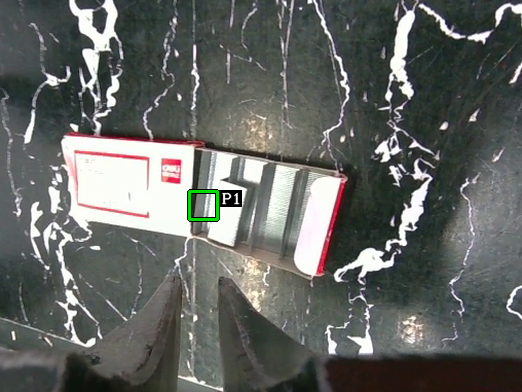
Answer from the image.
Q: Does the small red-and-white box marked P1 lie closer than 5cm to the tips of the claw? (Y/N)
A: Y
